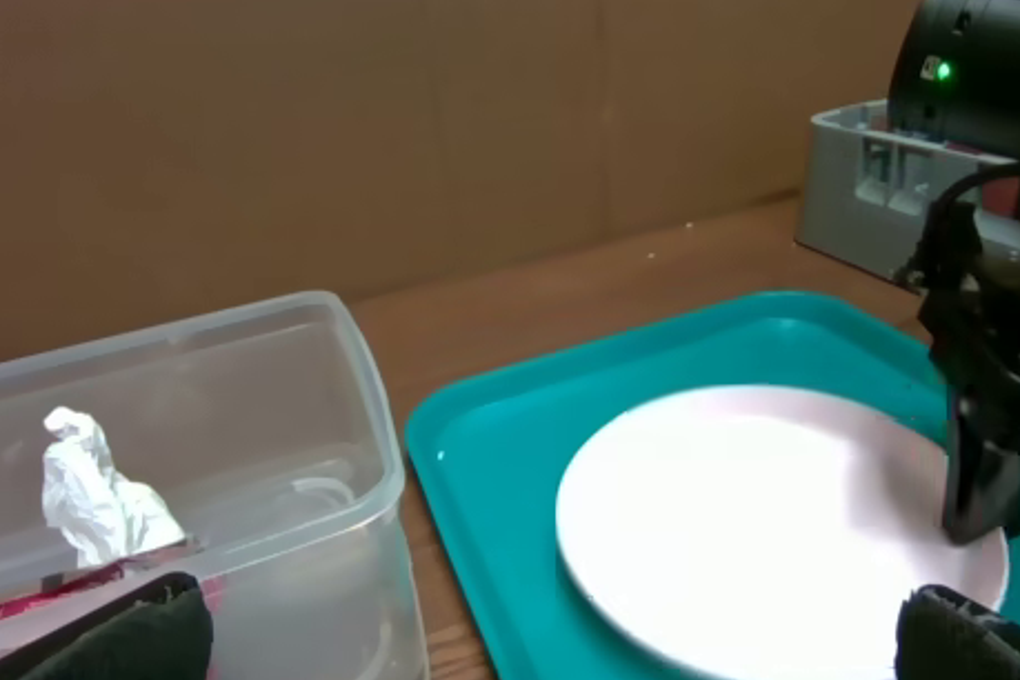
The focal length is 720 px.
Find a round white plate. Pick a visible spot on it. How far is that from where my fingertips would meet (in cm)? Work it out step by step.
Where the fingertips would meet: pixel (550, 615), depth ≈ 9.5 cm
Round white plate: pixel (750, 536), depth ≈ 32.4 cm
Ahead = object depth - fingertip depth = 32.4 - 9.5 = 22.9 cm
Right of the fingertips ≈ 8.8 cm
Down from the fingertips ≈ 4.6 cm
Total distance = sqrt(ahead^2 + right^2 + down^2) = sqrt(22.9^2 + 8.8^2 + 4.6^2) = 25.0 cm
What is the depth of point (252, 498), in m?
0.377
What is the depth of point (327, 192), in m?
0.563
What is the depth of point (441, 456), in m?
0.402
